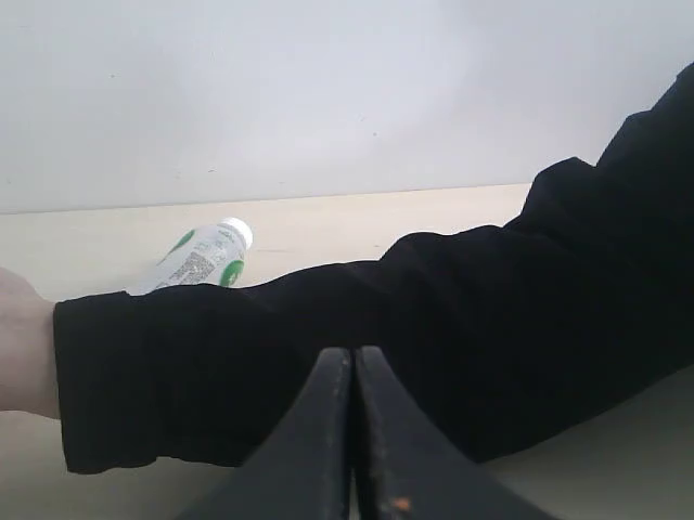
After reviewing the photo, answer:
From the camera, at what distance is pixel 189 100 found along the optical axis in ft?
2.097

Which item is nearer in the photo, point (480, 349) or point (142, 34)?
point (480, 349)

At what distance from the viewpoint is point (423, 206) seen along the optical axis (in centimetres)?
67.9

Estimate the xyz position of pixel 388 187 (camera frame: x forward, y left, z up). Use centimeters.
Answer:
(72.6, -5.9, 6.9)

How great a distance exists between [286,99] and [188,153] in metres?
0.143

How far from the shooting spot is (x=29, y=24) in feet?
1.905

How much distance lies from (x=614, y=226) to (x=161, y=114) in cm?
53.9

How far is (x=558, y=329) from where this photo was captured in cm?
26.6

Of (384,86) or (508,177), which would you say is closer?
(384,86)

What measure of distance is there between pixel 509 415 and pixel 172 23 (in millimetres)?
535

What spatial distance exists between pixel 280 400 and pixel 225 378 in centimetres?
2.7

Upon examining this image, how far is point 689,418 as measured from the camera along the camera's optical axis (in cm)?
37.3

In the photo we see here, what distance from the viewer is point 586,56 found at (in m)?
0.654

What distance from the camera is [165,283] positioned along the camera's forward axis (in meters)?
0.413

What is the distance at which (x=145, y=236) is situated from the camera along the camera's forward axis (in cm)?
62.4

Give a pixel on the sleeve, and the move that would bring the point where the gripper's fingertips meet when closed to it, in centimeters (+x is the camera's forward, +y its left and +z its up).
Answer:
[435,336], offset (14.8, -4.3, -1.5)

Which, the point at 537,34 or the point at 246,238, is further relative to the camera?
the point at 537,34

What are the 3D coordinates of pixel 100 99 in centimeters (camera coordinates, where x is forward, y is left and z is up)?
(63.0, 28.6, 16.3)
